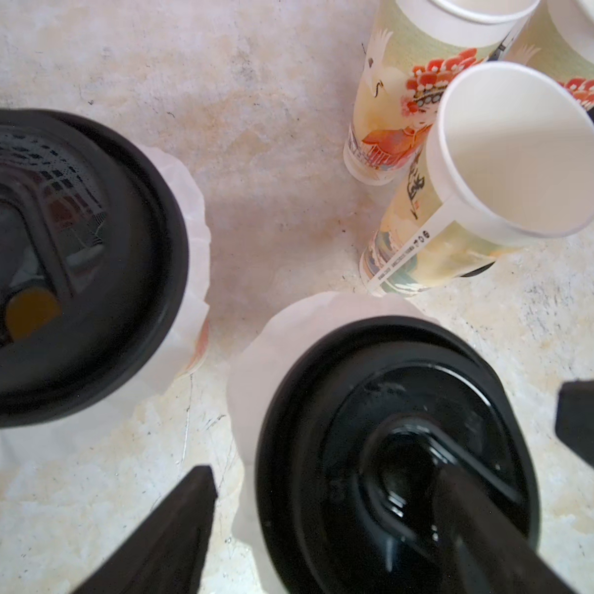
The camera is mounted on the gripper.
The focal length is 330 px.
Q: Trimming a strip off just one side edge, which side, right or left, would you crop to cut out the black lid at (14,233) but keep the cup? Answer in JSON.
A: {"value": "left"}
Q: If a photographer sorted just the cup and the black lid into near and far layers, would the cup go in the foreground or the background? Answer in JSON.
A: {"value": "the background"}
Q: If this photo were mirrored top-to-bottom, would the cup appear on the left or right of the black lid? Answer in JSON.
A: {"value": "right"}
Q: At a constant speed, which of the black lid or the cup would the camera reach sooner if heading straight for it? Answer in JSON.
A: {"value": "the black lid"}
